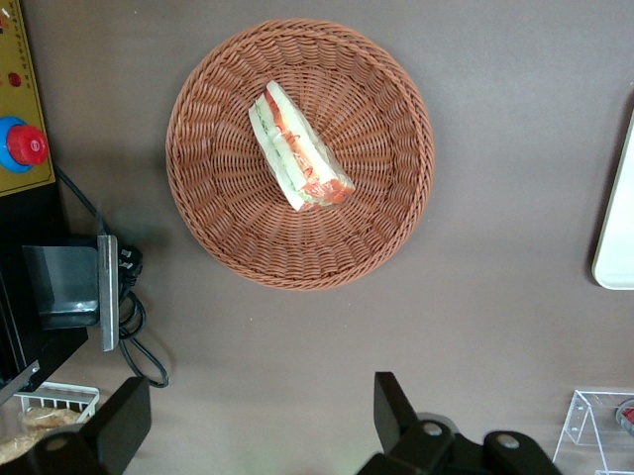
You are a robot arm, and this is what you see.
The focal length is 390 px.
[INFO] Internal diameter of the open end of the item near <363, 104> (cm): 27.4
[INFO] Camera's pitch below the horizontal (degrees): 71
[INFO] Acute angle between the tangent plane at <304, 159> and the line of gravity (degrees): 48
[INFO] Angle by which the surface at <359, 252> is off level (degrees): 60
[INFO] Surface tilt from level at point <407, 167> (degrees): 65
